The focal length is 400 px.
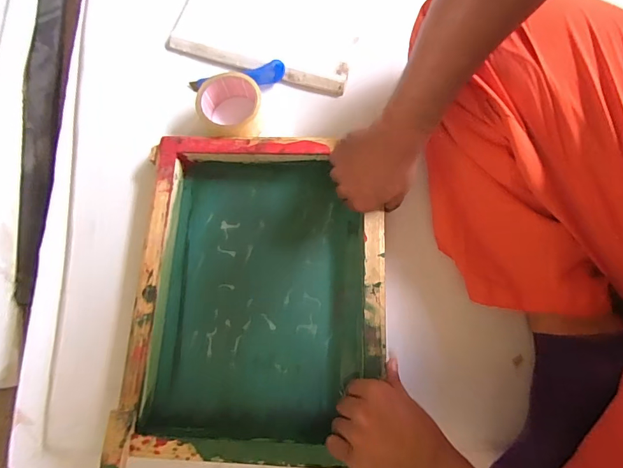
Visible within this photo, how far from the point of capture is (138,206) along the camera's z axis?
574 millimetres

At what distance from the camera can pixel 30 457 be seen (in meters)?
0.49

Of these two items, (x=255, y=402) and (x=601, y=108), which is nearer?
(x=601, y=108)

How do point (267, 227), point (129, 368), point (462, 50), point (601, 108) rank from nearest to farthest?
point (462, 50) < point (601, 108) < point (129, 368) < point (267, 227)

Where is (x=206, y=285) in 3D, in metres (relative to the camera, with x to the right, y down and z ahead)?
(-0.138, 0.068, 0.527)

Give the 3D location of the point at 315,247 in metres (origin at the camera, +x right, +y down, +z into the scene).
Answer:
(0.005, 0.017, 0.535)

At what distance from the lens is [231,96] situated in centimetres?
60.1

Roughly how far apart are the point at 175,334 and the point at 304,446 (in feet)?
0.68

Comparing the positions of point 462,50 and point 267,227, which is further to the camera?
point 267,227

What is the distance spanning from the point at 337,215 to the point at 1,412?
55.0 centimetres

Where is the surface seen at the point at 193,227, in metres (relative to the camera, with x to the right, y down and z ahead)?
(-0.163, -0.010, 0.557)

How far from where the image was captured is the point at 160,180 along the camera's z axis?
53.3 cm

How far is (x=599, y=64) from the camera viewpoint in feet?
1.26

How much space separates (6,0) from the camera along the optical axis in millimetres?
730

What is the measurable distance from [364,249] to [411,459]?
0.756 ft

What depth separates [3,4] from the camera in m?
0.73

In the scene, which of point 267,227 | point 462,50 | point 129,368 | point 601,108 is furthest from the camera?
point 267,227

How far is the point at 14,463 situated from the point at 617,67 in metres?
0.80

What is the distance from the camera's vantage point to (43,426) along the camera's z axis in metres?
0.50

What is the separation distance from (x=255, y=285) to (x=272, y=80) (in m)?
0.31

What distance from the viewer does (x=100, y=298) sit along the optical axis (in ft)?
1.82

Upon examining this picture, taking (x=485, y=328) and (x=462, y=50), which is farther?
(x=485, y=328)

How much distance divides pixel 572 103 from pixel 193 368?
1.709ft
